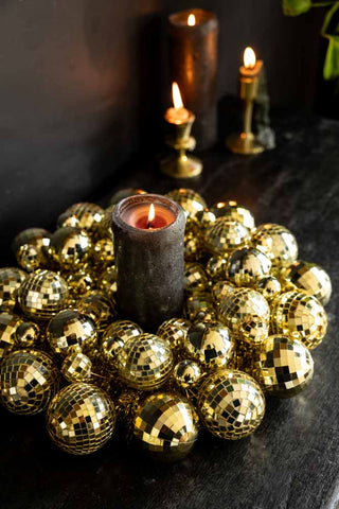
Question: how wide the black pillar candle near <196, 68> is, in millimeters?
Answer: 58 mm wide.

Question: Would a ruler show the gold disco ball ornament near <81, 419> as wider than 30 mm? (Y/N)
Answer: Y

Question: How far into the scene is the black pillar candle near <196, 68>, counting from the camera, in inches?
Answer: Somewhere near 49.1 in.

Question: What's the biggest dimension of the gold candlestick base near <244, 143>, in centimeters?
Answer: 5.1 cm.

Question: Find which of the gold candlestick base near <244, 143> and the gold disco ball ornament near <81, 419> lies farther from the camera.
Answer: Farther: the gold candlestick base

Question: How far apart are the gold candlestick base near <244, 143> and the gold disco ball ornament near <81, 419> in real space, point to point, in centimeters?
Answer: 51.6 cm

